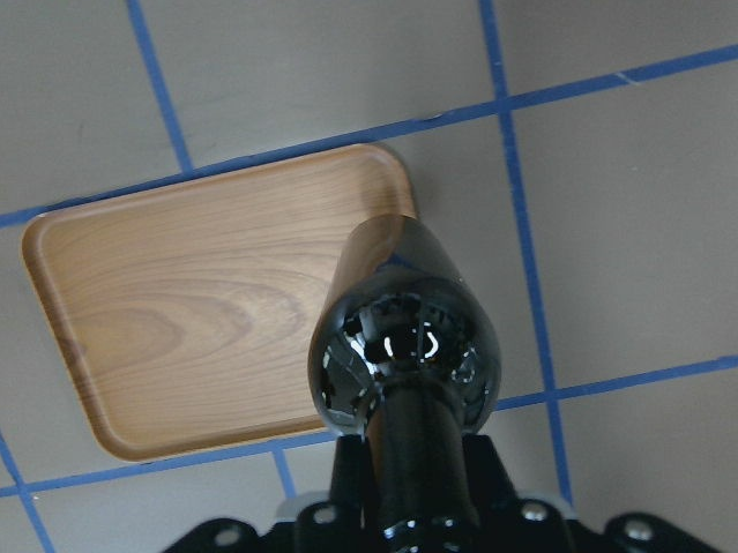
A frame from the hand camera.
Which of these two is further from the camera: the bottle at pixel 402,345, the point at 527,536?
The bottle at pixel 402,345
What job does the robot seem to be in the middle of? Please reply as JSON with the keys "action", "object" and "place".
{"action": "picking up or placing", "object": "dark bottle", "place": "wooden tray"}
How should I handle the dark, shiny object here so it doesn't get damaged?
Keep a firm, steady grip on it and set it down gently, since it could break if dropped.
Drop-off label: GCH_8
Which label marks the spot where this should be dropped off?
It should be dropped off at GCH_8.
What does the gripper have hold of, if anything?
The neck of a dark bottle
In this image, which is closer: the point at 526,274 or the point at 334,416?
The point at 334,416
